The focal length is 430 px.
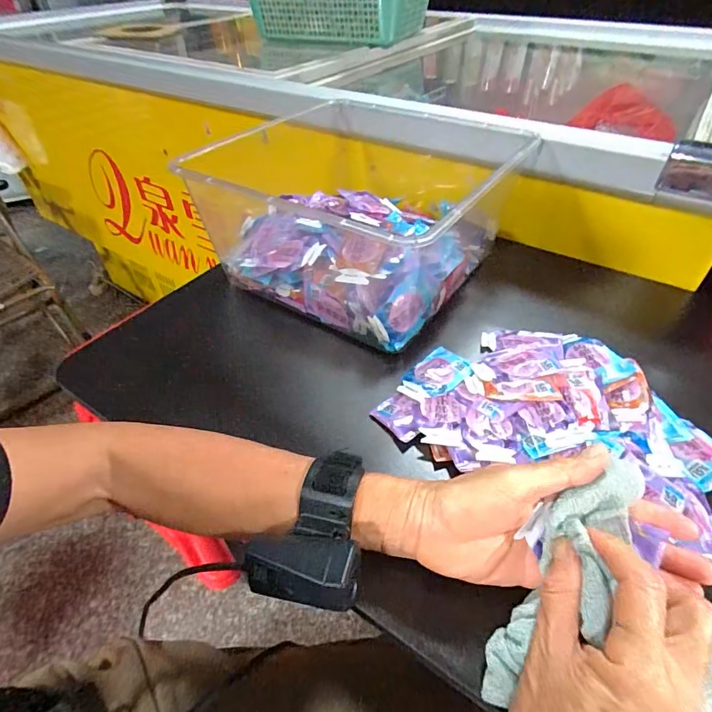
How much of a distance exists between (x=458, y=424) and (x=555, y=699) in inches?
7.48

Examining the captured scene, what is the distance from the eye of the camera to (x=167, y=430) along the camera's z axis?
1.000 feet

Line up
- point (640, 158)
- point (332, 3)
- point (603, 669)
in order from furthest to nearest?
point (332, 3) → point (640, 158) → point (603, 669)

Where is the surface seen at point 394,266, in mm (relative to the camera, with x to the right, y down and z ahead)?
(37, -87, 416)

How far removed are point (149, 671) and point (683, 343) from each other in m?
0.64

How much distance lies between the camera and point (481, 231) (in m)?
0.57

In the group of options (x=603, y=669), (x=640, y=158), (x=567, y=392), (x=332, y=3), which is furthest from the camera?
(x=332, y=3)

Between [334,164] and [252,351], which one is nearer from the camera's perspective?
[252,351]

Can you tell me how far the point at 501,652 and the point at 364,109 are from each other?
0.61 metres

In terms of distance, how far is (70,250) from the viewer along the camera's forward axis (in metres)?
1.94

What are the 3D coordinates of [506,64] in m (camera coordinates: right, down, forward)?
(0.633, -1.221, 1.794)

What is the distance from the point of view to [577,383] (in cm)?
39.1

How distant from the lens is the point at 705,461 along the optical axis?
13.37 inches

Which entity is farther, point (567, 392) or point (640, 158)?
point (640, 158)

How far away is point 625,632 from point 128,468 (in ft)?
0.97

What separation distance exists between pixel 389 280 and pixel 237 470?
225mm

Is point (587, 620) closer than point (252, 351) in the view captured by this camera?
Yes

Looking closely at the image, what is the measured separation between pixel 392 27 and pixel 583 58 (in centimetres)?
104.3

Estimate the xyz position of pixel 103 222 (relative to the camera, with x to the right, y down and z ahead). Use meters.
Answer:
(-0.735, -0.389, 1.246)

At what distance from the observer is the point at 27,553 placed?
39.27 inches

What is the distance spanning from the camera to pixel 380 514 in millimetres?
269

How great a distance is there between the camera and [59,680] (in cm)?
36.5

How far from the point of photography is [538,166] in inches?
19.81
